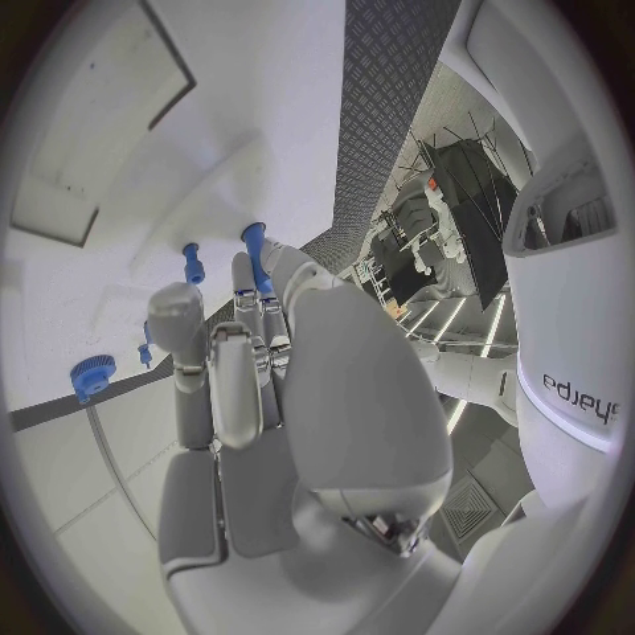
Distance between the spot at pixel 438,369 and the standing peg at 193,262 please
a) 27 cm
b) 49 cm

b

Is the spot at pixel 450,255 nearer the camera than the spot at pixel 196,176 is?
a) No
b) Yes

a

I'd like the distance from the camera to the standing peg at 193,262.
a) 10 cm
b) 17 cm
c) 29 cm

a

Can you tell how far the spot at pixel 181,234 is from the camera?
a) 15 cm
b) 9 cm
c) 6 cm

b

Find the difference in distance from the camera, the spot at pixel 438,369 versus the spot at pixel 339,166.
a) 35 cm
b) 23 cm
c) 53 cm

b

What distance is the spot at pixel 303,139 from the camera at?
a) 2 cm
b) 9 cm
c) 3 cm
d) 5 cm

b

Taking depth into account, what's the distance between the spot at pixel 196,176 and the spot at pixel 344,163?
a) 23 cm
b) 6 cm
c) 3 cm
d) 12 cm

d

